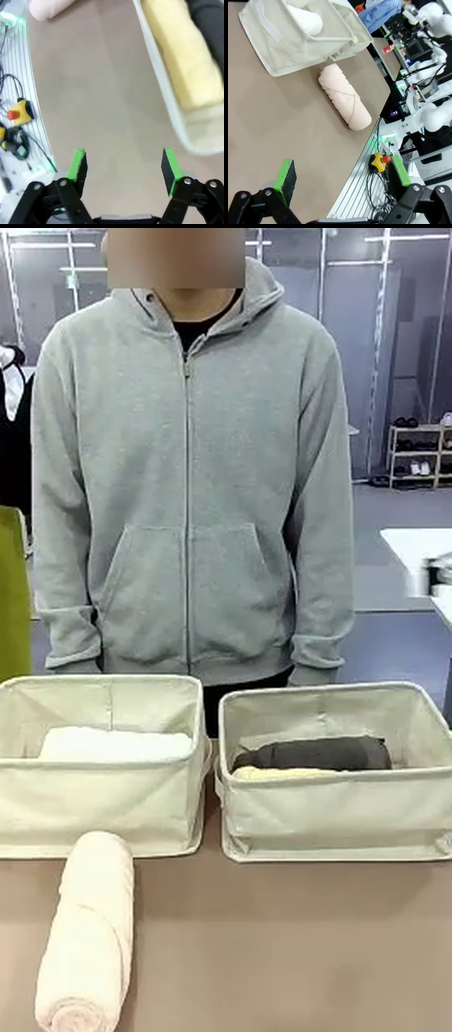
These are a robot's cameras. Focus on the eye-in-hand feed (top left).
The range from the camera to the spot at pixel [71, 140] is 39.9 cm.
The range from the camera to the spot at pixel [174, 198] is 8.1 cm.
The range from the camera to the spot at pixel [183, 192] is 8.4 cm.
